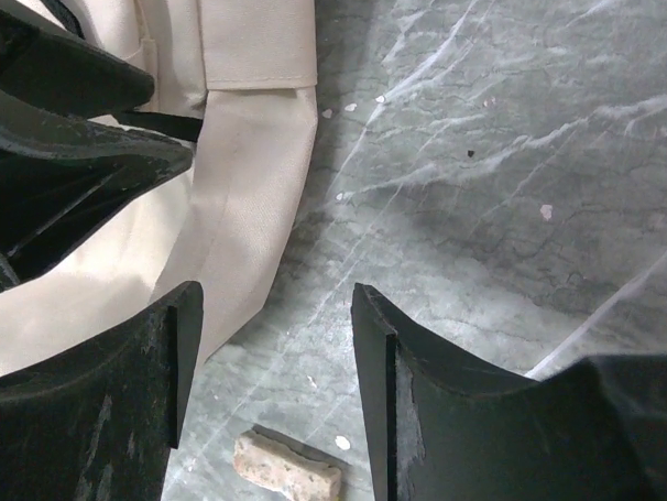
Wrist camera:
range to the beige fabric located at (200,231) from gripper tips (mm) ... 62
